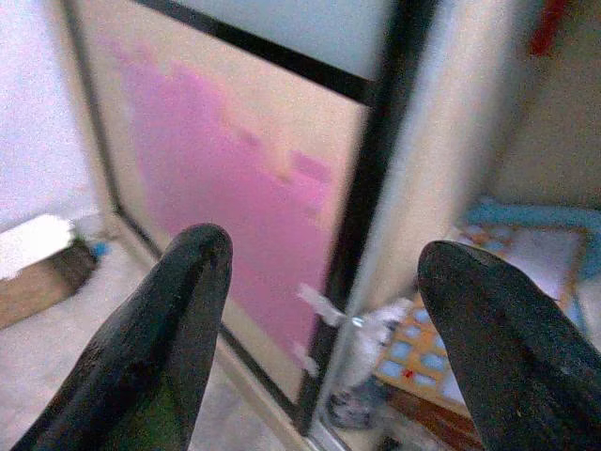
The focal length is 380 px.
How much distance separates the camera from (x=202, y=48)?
0.463 m

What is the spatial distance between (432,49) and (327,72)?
0.093 metres

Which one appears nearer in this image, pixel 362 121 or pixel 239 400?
pixel 362 121

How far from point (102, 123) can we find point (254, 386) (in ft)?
2.231

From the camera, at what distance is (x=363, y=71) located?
314mm

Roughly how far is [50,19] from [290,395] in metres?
0.902

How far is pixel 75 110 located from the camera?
2.996ft

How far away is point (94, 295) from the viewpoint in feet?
3.250

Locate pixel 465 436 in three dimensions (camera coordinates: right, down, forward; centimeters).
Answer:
(21.0, 27.4, 49.3)

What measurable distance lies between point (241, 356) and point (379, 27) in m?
0.686

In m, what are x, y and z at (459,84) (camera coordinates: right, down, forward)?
(0.175, -0.158, 0.426)

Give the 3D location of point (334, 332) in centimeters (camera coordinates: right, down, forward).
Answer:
(4.0, 13.5, 48.4)

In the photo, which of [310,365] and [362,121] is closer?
[362,121]

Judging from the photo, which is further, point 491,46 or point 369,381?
point 369,381

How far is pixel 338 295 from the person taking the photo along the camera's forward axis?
1.473 feet

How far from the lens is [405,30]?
28.1cm

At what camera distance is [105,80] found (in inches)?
30.33

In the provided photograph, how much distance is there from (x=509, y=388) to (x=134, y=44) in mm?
684

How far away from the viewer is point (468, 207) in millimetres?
702

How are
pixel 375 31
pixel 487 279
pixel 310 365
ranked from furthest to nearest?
pixel 310 365 → pixel 375 31 → pixel 487 279

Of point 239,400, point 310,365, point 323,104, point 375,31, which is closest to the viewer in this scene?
point 375,31

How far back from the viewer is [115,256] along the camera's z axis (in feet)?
3.618

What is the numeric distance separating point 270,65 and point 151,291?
364 mm
